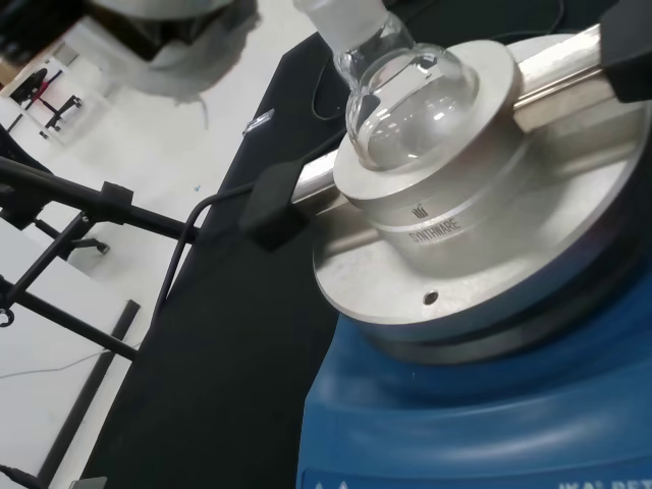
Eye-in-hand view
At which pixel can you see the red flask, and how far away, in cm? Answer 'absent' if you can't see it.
absent
What's the z-distance of the surface at 323,395 from the camera, in cm?
26.5 centimetres
